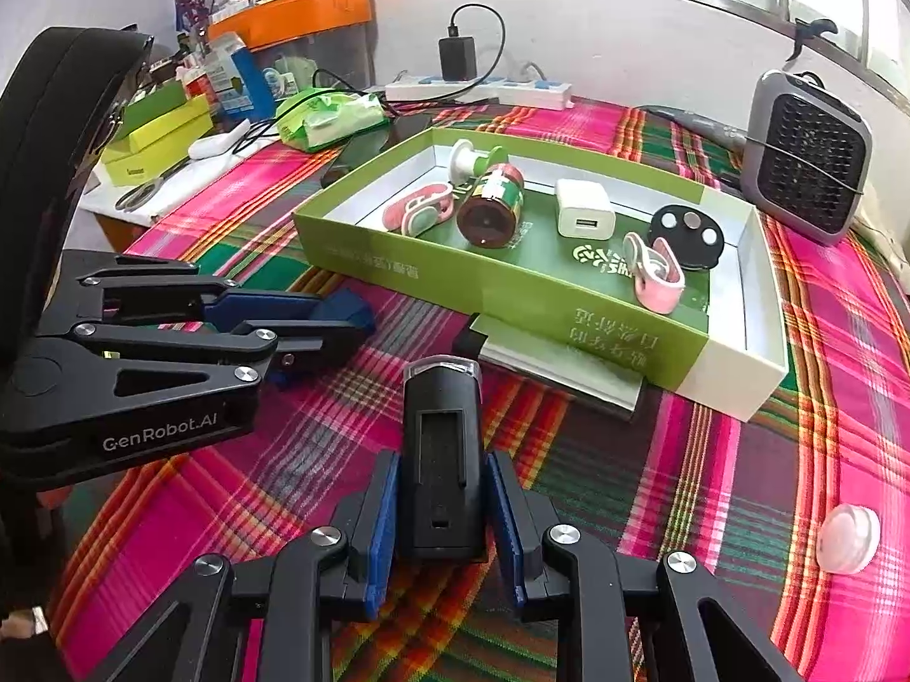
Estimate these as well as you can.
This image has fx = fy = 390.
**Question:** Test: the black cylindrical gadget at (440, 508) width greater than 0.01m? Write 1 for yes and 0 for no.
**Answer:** 1

